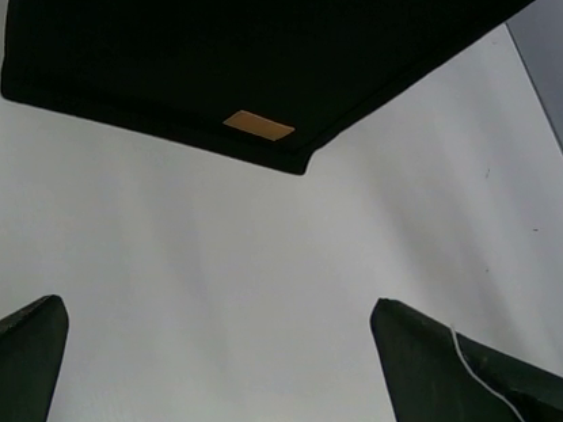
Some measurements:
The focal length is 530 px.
Input: In this picture, how far from the camera is the small tan label? A rough figure will do. Write numbers in words.
Output: Four hundred ten millimetres
